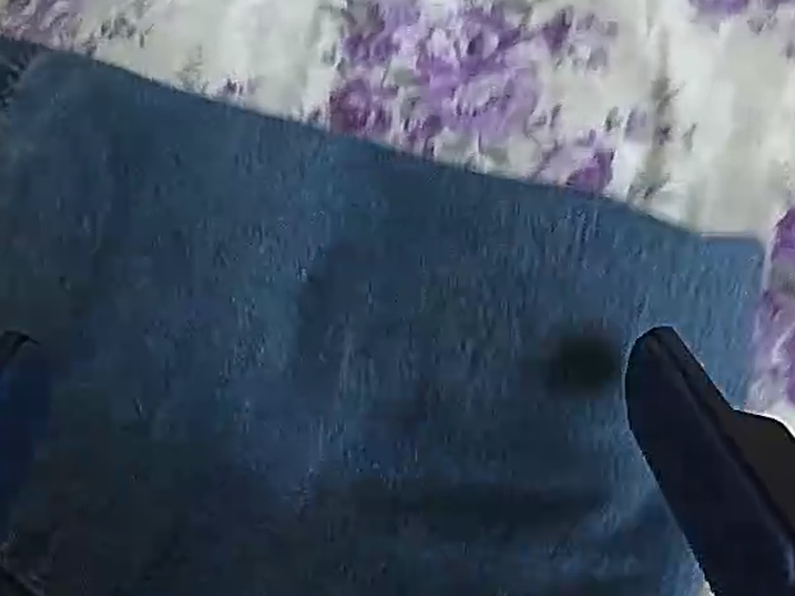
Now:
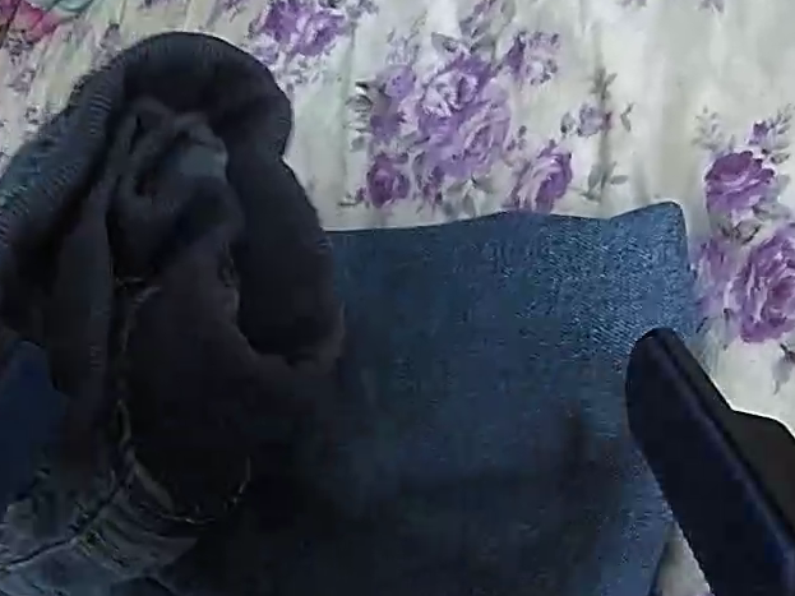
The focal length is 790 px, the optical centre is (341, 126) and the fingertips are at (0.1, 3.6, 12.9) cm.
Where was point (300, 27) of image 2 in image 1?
out of view
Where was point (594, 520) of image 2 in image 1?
[624, 578]
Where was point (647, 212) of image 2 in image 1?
[737, 243]
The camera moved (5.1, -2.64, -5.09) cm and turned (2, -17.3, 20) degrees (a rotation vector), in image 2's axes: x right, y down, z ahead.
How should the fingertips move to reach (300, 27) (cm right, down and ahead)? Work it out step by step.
Match in image 1: out of view, so can't triangulate
Depth: about 31.1 cm
Right of the camera = (x - centre x) * depth / focal length = (300 - 341) * 31.1 / 790 = -1.6 cm
Down from the camera = (y - centre y) * depth / focal length = (27 - 126) * 31.1 / 790 = -3.9 cm
From the fingertips = (right, down, depth) - fingertips = (-1.6, -3.9, 31.1) - (0.1, 3.6, 12.9) = (-1.7, -7.5, 18.2) cm
Between the fingers? no
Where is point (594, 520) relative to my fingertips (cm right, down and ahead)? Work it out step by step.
Match in image 1: (624, 578)
Lens distortion: too large to triangulate
Depth: about 13.2 cm
Right of the camera: about 4.8 cm
Down from the camera: about 7.5 cm
From the fingertips = (right, down, depth) - fingertips = (4.8, 7.5, 13.2) - (0.1, 3.6, 12.9) = (4.7, 3.9, 0.3) cm
Between the fingers? no
